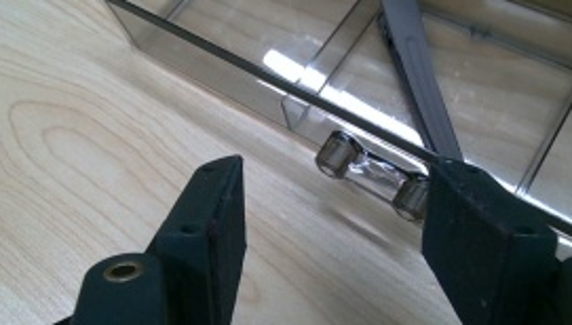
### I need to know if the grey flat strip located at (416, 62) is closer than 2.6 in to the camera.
No.

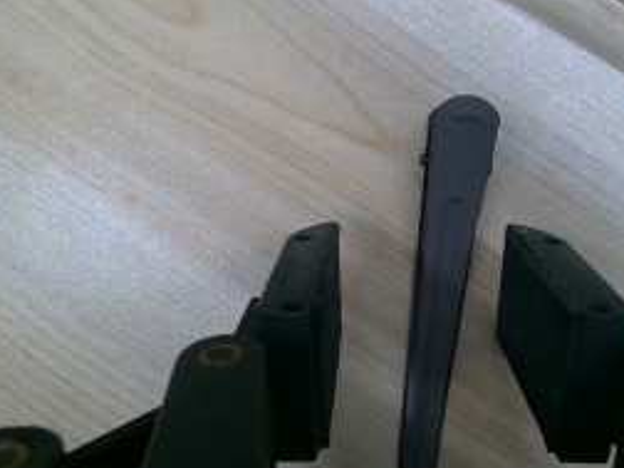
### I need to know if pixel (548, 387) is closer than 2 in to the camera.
No.

